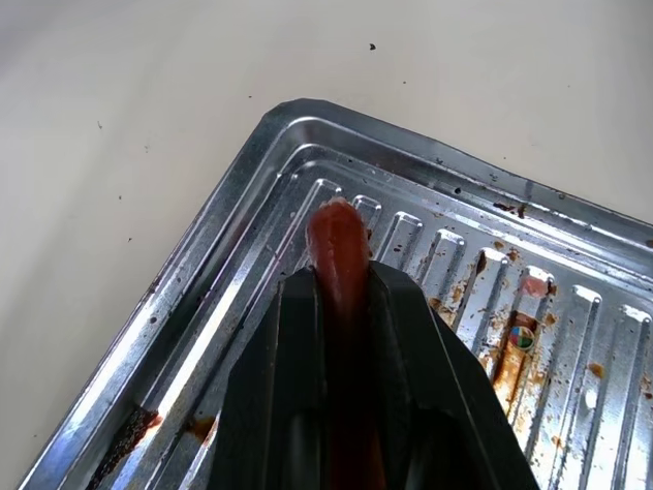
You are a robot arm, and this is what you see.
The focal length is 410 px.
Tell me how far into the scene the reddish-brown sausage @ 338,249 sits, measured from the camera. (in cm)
8.7 cm.
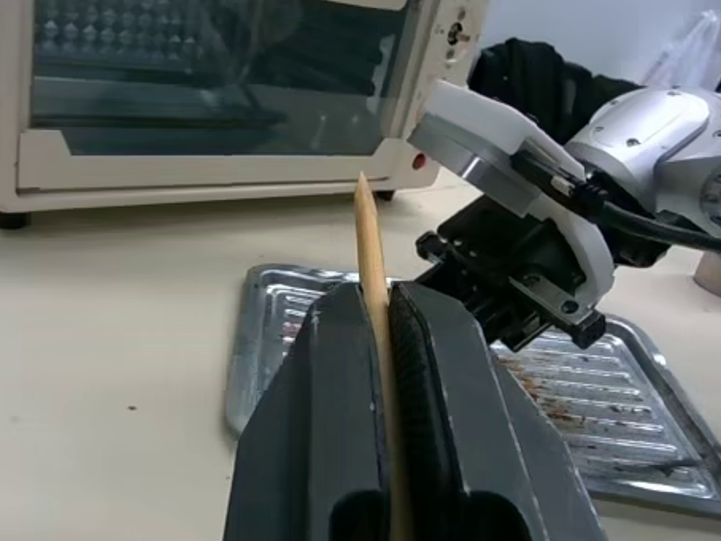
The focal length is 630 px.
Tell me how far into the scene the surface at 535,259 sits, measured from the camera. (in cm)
27.5 cm.
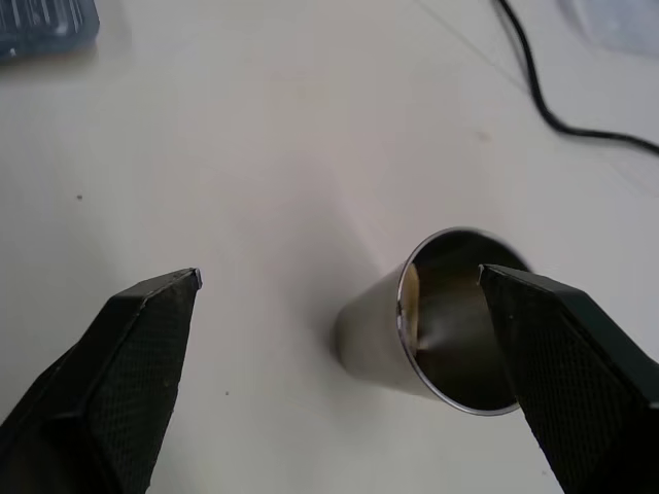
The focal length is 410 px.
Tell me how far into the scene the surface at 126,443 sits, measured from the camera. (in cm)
6.3 cm.
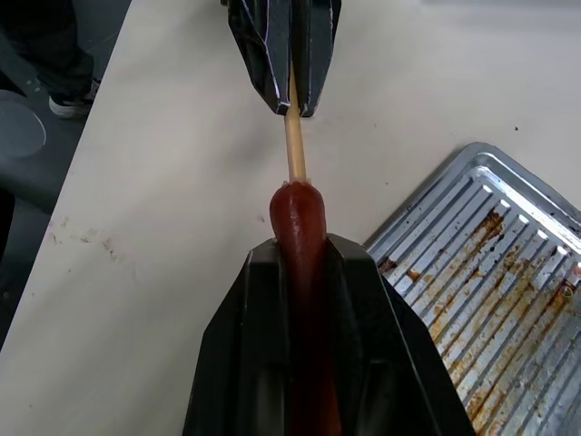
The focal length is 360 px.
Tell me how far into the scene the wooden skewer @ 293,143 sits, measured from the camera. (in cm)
10.2 cm.
